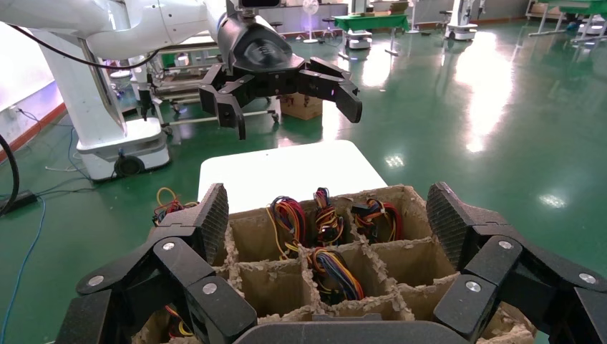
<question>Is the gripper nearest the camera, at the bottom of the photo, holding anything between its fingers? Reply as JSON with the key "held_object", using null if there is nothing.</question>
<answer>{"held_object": null}</answer>
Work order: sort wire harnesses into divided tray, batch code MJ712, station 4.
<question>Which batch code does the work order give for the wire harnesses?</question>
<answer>The work order gives the batch code MJ712.</answer>
<question>depth of the white table at 286,173
Measure in feet. Return JSON.</question>
<answer>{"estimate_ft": 3.5}</answer>
<question>Estimate depth: the spot at 542,92. Measure in feet. Return JSON.</question>
<answer>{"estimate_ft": 11.4}</answer>
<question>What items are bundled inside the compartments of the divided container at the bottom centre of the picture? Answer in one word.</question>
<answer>Cables</answer>
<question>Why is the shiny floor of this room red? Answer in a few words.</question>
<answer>It isn't red; it's green.</answer>
